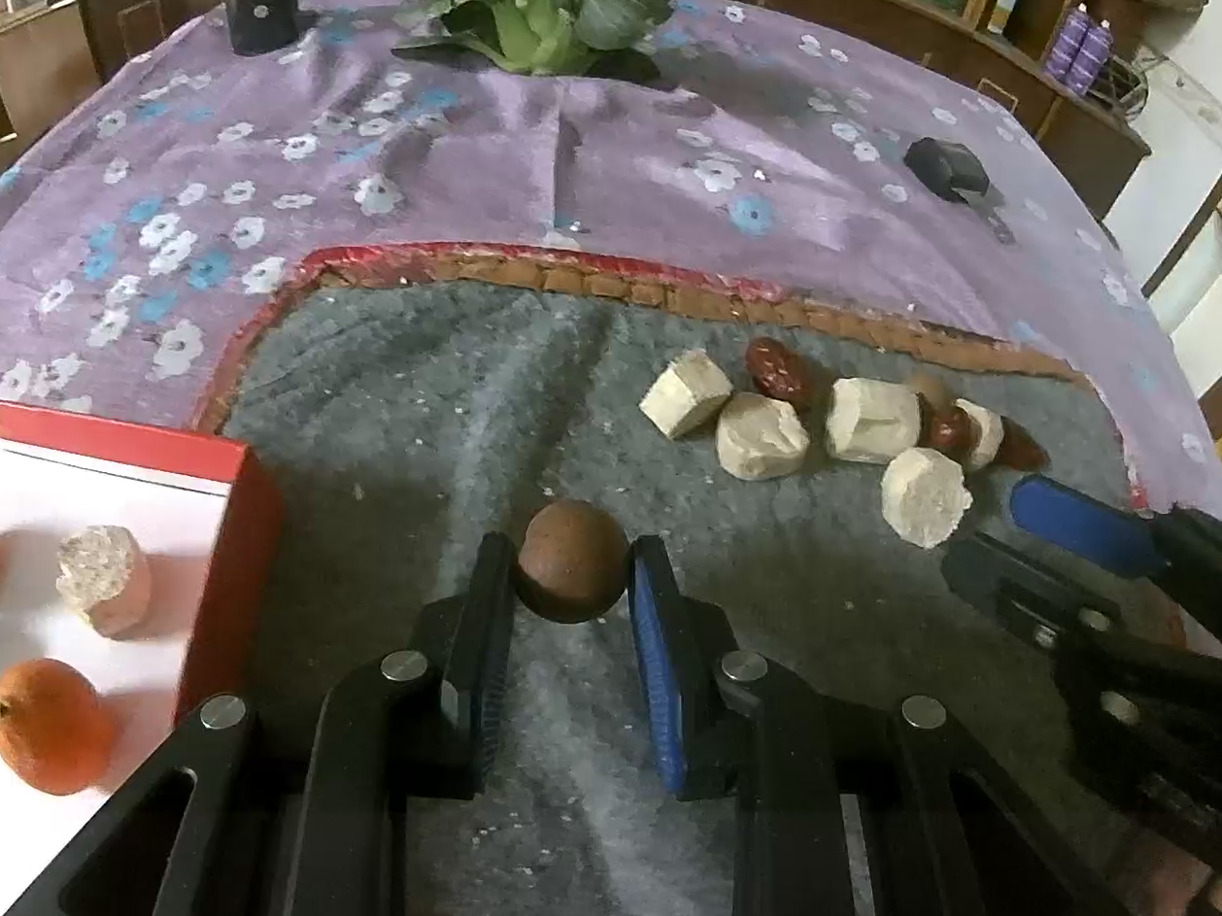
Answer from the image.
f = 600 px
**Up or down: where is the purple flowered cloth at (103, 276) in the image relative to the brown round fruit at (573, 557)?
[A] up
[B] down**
A

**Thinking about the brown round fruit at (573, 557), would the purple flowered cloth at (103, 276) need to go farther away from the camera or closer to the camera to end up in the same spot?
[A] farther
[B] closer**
B

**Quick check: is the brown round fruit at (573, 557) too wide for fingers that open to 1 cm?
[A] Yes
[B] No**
A

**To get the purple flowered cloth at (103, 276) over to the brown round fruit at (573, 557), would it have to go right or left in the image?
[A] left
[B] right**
B

